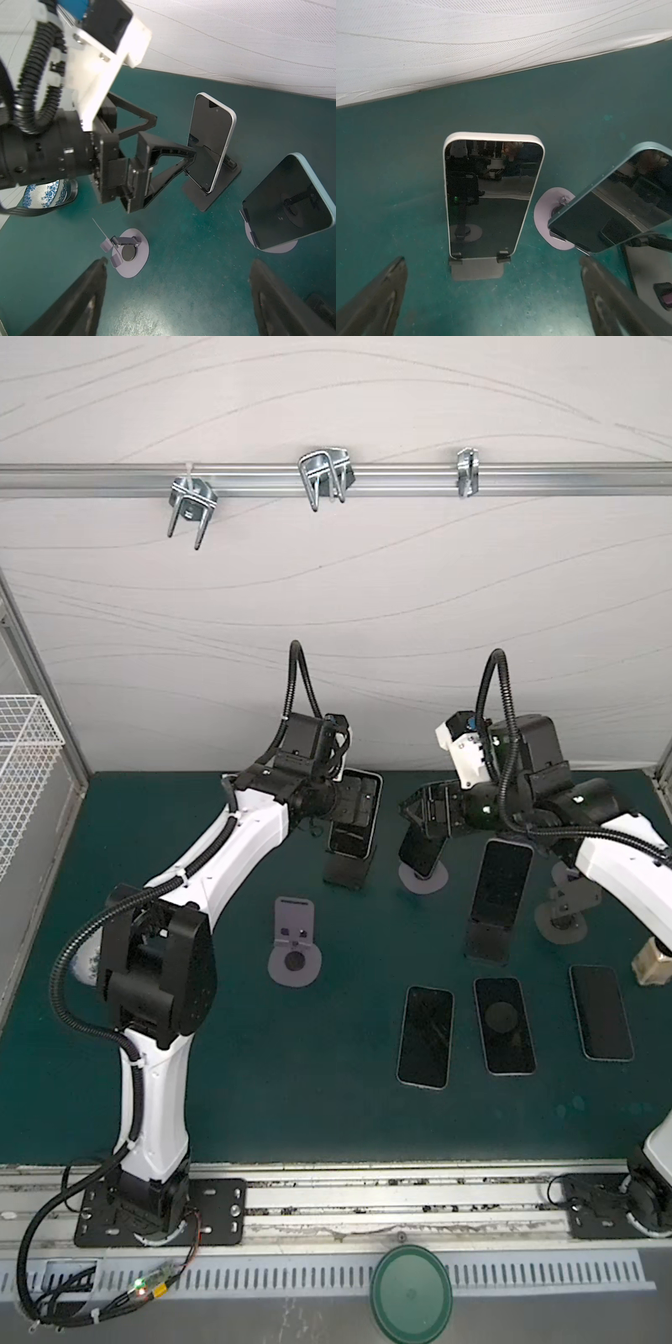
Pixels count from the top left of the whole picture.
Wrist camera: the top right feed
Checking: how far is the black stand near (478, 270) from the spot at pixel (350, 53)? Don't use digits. thirty-two centimetres
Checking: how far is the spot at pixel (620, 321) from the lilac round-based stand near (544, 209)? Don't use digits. twenty-three centimetres
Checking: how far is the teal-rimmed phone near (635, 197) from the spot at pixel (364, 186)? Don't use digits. thirty-three centimetres
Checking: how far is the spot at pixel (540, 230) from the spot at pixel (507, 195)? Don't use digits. sixteen centimetres
